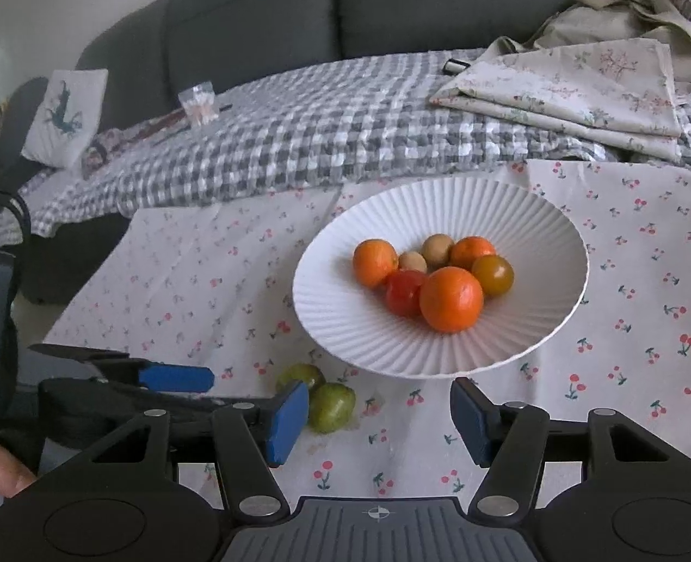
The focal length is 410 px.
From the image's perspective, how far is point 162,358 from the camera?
353 mm

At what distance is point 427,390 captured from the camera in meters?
0.248

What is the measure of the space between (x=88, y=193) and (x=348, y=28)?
27.65 inches

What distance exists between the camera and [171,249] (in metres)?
0.506

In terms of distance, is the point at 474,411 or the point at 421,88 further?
the point at 421,88

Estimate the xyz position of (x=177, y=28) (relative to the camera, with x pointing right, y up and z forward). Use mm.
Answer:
(-541, 784, 1013)

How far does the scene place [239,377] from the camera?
0.306 meters

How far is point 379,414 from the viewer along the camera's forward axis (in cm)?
24.6

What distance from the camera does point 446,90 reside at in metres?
0.440

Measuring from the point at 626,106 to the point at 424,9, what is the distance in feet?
1.840

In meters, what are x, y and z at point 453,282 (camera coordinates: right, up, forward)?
(0.066, -0.001, 0.243)

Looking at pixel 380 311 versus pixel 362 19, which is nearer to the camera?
pixel 380 311

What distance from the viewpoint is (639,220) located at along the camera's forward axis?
11.23 inches

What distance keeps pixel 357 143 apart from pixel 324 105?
130 mm

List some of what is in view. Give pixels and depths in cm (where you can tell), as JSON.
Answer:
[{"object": "white ribbed bowl", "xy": [537, 240], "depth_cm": 28.4}, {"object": "red tomato", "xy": [404, 292], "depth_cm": 27.9}, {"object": "small clear packet", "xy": [198, 101]}, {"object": "grey checked blanket", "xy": [325, 131], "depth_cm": 49.8}]

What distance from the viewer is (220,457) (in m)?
0.071

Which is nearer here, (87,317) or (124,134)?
(87,317)

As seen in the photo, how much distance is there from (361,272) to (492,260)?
9.6 centimetres
